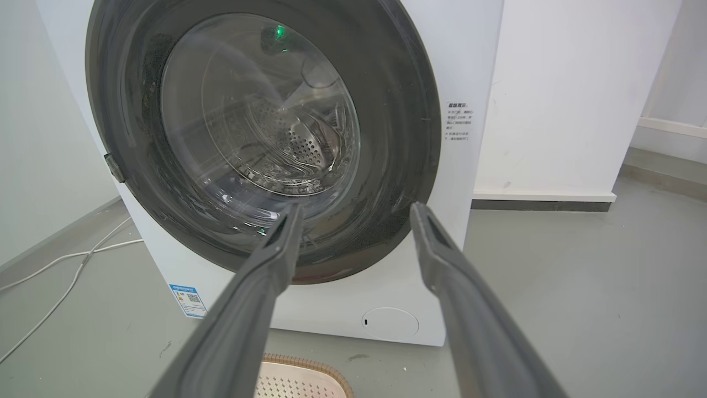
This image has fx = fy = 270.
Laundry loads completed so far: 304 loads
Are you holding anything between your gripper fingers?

No, there is nothing between my gripper fingers.

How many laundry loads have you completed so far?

I have completed 304 loads so far.

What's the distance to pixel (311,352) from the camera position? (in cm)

60.0 centimetres

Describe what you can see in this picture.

A white front-loading washing machine with a dark round door stands on a grey floor, with a white cable to the left, part of a light-coloured basket in front, and two gripper fingers in the foreground.

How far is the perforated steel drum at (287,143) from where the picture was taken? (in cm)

44.5 centimetres

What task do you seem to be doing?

I seem to be doing a laundry task at a washing machine, though the exact step isn't clear.

